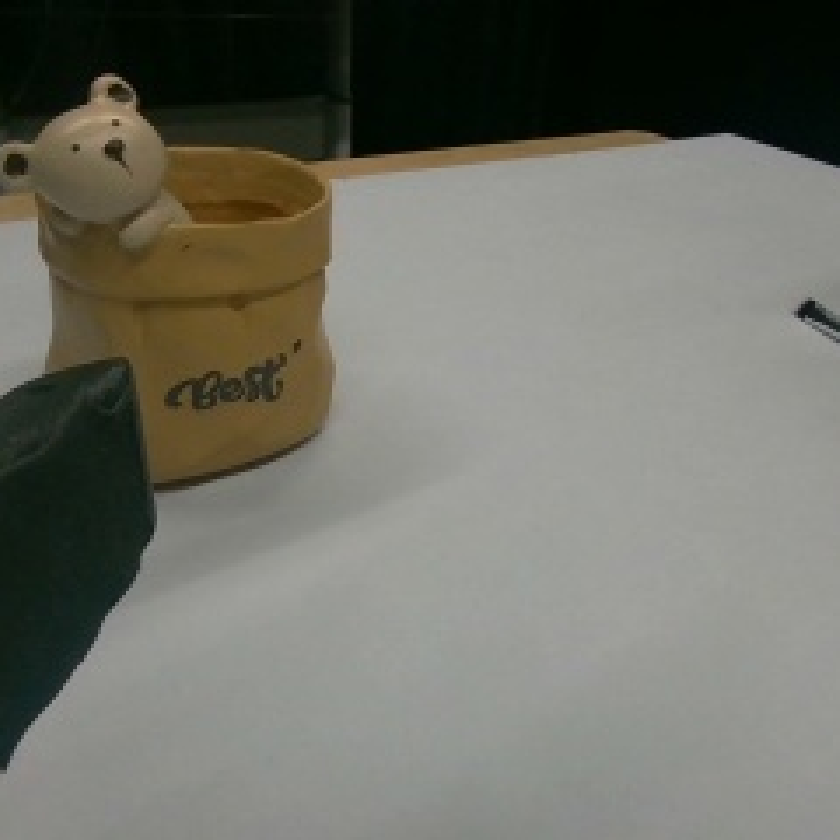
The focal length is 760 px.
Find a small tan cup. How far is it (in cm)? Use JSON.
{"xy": [201, 306], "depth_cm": 19.0}
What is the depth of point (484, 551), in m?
0.208
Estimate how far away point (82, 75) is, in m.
1.751
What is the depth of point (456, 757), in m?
0.156
